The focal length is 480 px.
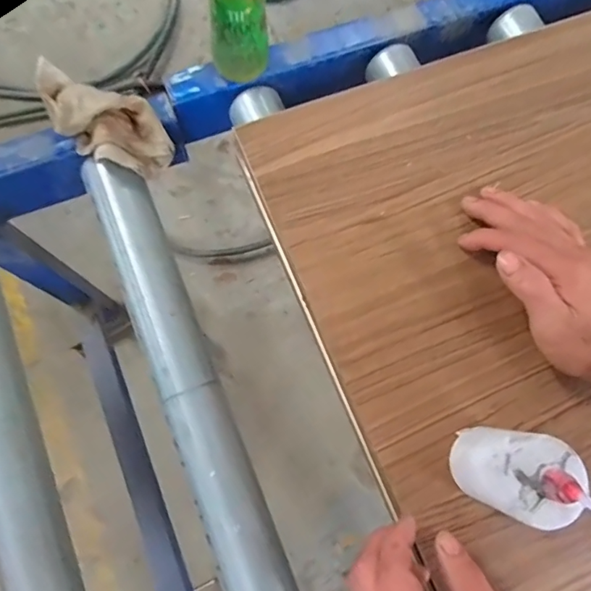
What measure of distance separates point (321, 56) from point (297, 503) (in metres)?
0.792

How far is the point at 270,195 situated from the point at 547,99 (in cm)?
28.9

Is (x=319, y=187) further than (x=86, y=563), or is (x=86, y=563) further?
(x=86, y=563)

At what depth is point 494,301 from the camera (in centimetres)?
39.9

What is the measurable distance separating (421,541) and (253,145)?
0.349 metres

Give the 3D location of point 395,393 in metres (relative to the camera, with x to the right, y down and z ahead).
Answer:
(0.079, 0.077, 0.375)

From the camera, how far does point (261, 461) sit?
94.6 centimetres

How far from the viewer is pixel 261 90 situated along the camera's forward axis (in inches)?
19.95

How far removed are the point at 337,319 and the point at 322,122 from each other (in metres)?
0.181

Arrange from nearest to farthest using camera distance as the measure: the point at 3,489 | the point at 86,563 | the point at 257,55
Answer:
the point at 3,489
the point at 257,55
the point at 86,563

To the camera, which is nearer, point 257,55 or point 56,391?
point 257,55

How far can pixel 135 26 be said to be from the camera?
3.981ft

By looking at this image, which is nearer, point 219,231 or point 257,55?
point 257,55

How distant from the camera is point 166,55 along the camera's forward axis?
116.1 centimetres

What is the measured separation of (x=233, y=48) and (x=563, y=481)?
44.5cm

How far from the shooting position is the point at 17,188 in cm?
49.8

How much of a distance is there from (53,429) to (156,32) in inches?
38.32

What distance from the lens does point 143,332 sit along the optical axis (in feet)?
1.413

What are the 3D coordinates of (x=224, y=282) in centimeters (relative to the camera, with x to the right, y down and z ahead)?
(-15.9, -2.8, 105.7)

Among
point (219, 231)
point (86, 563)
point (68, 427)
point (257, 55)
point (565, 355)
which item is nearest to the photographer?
point (565, 355)

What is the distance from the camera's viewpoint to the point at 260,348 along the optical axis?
1.014 metres

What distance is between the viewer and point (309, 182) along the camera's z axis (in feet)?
1.360

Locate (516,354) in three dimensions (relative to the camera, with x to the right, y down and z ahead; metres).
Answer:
(0.180, 0.048, 0.388)
